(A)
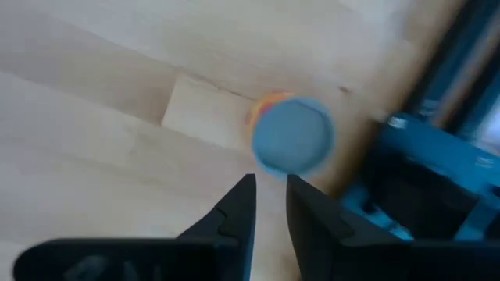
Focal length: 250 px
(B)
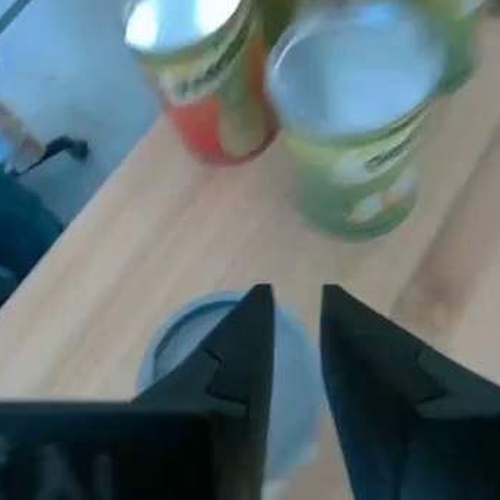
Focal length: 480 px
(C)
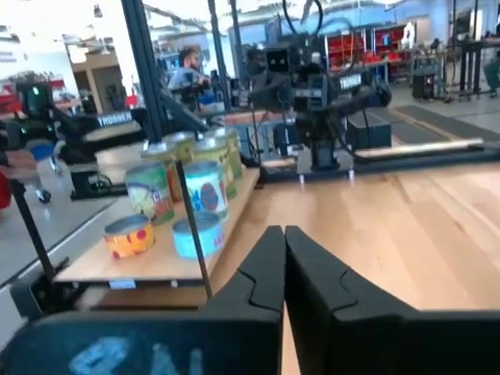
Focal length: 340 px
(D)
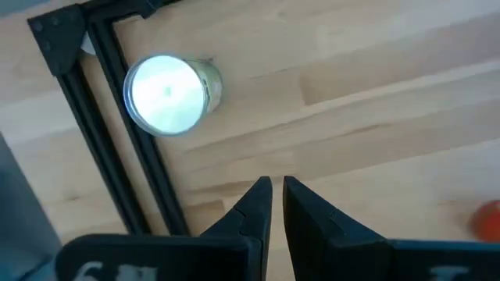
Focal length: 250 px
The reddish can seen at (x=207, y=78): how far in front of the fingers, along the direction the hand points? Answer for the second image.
150 millimeters
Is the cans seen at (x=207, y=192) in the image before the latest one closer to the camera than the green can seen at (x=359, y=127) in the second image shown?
no
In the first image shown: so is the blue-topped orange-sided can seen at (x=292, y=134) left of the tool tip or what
no
